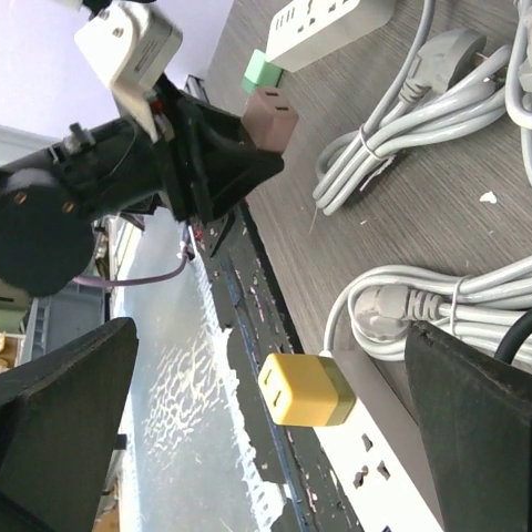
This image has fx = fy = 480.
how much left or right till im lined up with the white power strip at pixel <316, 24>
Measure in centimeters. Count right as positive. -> 3.7
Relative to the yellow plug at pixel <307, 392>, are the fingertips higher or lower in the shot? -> higher
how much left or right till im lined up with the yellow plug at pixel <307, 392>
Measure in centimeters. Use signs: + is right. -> 2.0
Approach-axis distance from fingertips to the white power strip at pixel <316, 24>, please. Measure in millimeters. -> 330
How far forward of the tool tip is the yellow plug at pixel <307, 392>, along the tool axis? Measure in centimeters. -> 3.9
